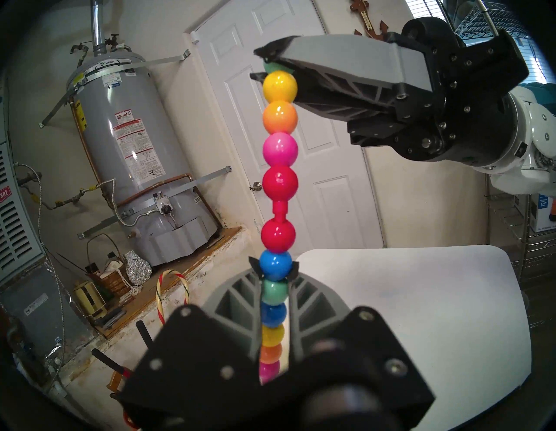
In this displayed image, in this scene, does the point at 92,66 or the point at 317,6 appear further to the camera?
the point at 92,66

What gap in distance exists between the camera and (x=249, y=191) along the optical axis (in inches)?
61.16

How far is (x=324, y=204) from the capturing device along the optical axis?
4.428 feet

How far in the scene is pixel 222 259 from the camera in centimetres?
144.1

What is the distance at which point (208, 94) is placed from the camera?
4.462 ft

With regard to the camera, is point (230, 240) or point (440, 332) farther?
point (230, 240)

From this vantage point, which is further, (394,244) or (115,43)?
(115,43)

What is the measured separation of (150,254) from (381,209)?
1475 mm

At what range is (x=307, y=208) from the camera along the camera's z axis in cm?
141.7

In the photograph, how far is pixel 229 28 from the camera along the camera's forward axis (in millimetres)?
1131

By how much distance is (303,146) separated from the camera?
1254mm

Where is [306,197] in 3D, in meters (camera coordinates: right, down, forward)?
(0.199, -0.112, 1.390)

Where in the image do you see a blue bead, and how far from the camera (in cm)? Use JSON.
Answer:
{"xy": [275, 266], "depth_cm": 12.0}

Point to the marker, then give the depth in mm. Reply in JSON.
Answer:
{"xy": [280, 181], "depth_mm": 114}

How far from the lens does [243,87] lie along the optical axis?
4.140 feet

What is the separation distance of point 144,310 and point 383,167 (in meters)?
1.437

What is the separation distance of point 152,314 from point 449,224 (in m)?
1.628

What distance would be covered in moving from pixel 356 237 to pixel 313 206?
336 mm

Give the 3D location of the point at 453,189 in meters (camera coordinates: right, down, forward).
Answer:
(0.906, -0.130, 0.972)

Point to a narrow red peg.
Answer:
(280, 212)
